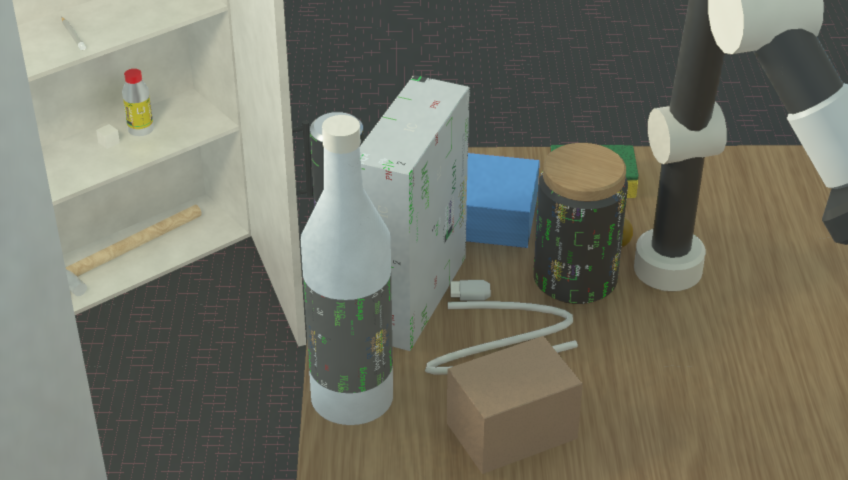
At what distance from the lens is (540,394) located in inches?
49.49

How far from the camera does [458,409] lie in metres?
1.287

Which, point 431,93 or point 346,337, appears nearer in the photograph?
point 346,337

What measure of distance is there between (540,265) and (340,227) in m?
0.310

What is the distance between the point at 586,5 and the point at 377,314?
2365 millimetres

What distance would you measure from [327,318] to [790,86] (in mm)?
462

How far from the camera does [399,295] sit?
136.1 cm

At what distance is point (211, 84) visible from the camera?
2668 mm

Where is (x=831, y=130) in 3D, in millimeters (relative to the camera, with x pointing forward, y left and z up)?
(964, -269, 72)

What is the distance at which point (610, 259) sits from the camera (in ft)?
4.677

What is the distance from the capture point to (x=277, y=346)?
2561 mm

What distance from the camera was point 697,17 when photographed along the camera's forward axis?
127.8cm

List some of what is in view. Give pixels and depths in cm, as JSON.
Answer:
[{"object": "jar", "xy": [580, 223], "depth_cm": 138.4}, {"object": "bottle", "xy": [347, 288], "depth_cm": 122.4}]

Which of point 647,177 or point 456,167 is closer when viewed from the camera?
point 456,167

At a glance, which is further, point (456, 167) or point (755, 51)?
point (456, 167)

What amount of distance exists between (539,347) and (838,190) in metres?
0.388

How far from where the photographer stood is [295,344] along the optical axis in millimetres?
2565

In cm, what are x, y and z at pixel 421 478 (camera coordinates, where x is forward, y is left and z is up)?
(127.5, 0.2, -20.8)
